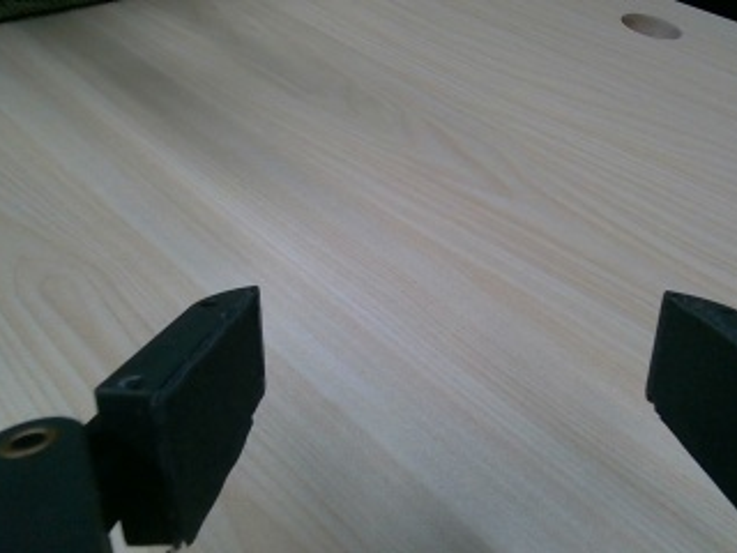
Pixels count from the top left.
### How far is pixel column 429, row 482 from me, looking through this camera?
Pixel column 429, row 482 sits about 5.7 in away.

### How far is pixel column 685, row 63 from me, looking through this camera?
Pixel column 685, row 63 sits about 13.7 in away.

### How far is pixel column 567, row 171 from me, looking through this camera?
Pixel column 567, row 171 sits about 9.8 in away.

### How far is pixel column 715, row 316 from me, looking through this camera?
Pixel column 715, row 316 sits about 3.0 in away.

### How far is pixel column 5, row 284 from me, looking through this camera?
Pixel column 5, row 284 sits about 7.2 in away.

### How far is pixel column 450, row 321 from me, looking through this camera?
Pixel column 450, row 321 sits about 7.2 in away.

